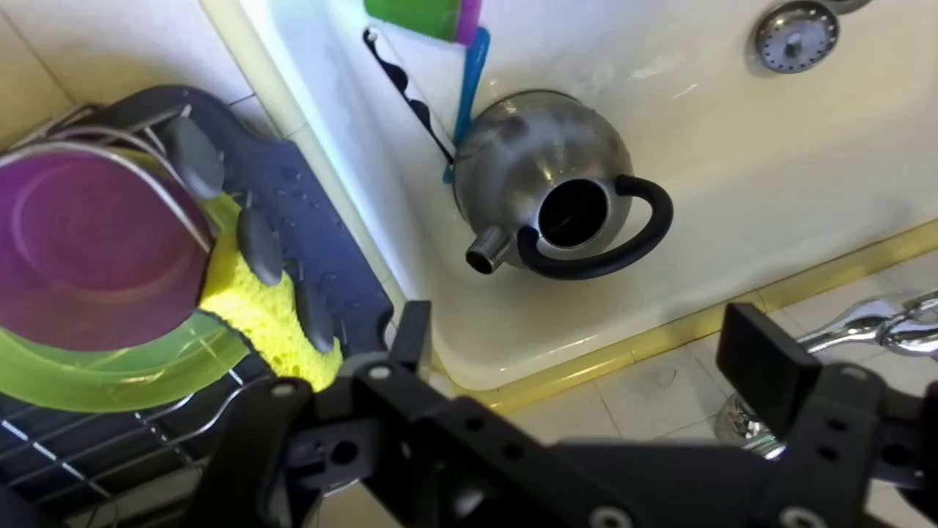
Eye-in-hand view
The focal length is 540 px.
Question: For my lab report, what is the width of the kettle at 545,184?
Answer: Roughly 21.2 cm.

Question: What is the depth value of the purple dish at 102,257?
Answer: Somewhere near 34.7 cm.

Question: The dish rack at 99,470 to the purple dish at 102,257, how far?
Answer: That's roughly 24.3 cm.

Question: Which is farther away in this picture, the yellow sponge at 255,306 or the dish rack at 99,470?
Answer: The dish rack lies farther out.

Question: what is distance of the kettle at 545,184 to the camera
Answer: I'd say 51.5 cm.

